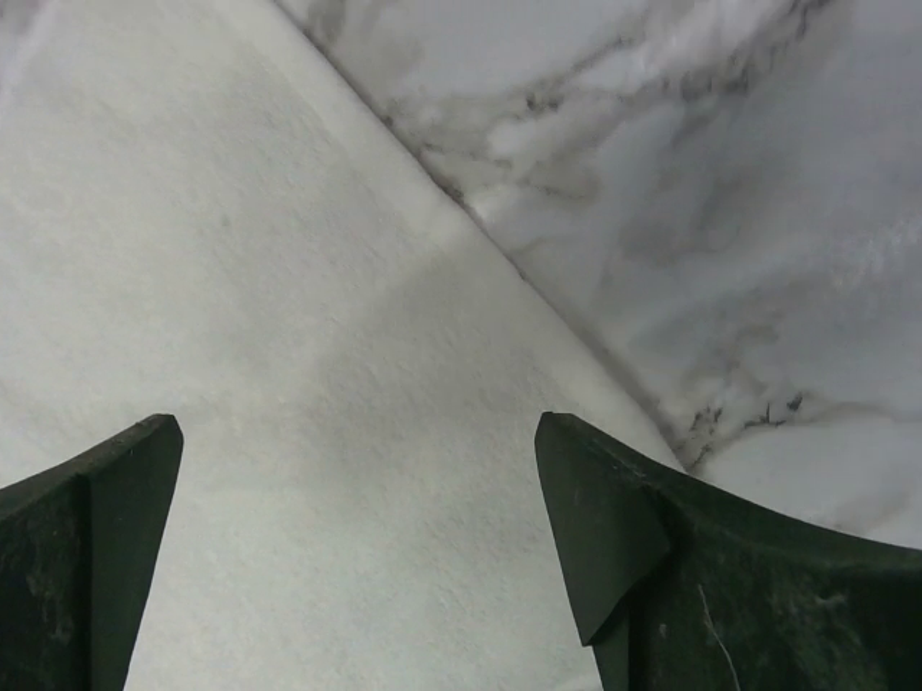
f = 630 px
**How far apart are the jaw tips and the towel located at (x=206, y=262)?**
That's about 0.11 meters.

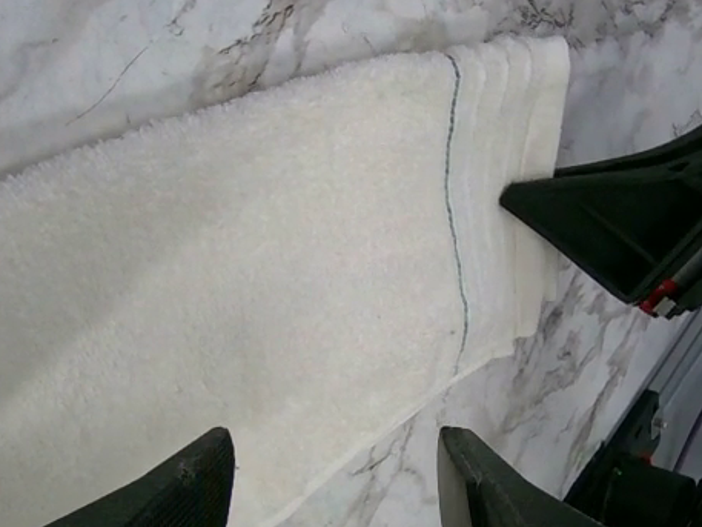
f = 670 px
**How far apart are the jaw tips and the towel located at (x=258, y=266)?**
That's about 0.10 meters.

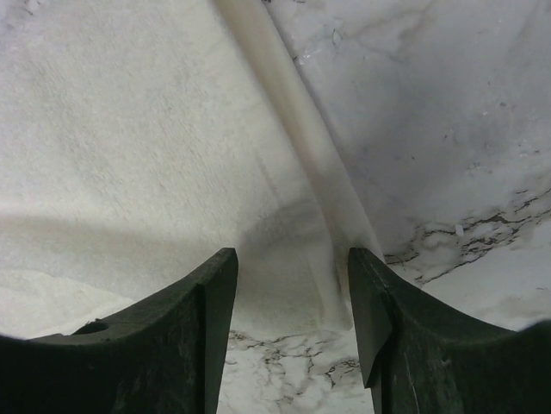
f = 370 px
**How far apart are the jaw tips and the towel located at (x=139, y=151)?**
That's about 0.08 meters.

